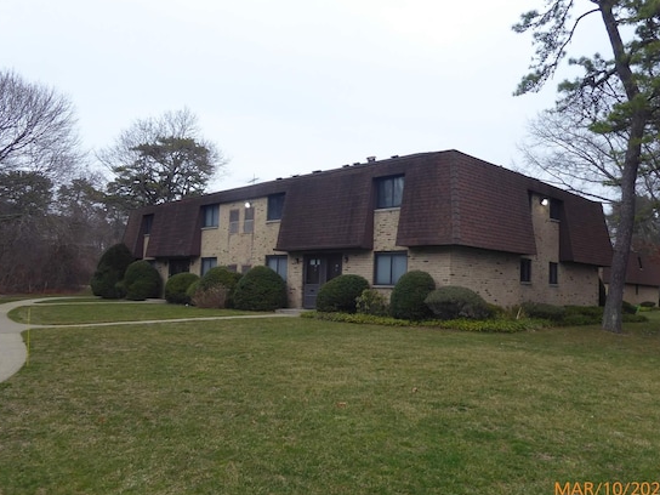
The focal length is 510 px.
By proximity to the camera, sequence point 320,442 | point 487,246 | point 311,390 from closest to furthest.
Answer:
point 320,442
point 311,390
point 487,246

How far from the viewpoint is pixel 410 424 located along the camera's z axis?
5.60 metres

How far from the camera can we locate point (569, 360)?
10323mm

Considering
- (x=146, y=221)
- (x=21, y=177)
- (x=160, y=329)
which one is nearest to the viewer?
(x=160, y=329)

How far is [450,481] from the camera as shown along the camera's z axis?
163 inches

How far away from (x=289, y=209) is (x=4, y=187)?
15170 mm

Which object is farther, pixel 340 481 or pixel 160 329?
pixel 160 329

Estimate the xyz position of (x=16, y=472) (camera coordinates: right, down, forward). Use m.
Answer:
(-2.64, 1.89, 4.31)

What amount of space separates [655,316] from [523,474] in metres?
31.1

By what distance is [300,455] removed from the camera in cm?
464

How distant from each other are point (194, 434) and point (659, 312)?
3905cm

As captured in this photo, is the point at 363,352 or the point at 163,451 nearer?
the point at 163,451

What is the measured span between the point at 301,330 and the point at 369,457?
9699mm

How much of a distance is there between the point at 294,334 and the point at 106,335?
15.2 feet

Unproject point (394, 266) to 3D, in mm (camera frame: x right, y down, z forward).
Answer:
(2447, 710, 19345)

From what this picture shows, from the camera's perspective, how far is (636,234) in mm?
49417

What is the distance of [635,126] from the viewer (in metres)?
15.9

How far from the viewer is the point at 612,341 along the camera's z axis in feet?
46.4

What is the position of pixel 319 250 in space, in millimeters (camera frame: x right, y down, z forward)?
(-425, 129, 21345)

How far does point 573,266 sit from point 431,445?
22037 mm

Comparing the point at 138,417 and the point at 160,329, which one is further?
the point at 160,329

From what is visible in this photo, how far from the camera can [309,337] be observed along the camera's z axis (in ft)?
41.5

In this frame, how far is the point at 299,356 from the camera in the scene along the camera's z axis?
32.4 feet
